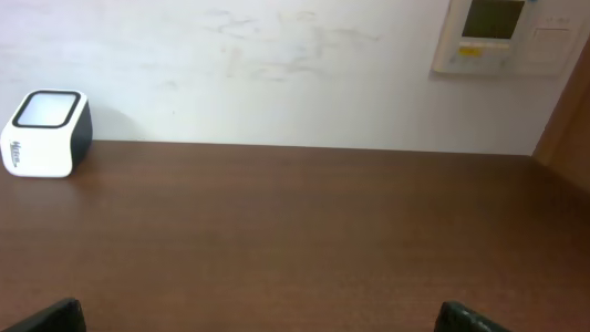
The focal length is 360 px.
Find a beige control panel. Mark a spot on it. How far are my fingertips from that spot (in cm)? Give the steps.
Where the fingertips would meet: at (257, 318), depth ≈ 9.5 cm
Beige control panel: at (493, 29), depth ≈ 55.9 cm
Ahead = object depth − fingertip depth = 55.9 − 9.5 = 46.4 cm
Right of the fingertips ≈ 37.0 cm
Down from the fingertips ≈ -28.3 cm
Straight-line distance = √(ahead² + right² + down²) = √(46.4² + 37.0² + (-28.3)²) = 65.7 cm
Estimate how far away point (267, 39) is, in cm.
55.1
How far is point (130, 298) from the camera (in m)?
0.31
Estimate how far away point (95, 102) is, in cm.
58.6
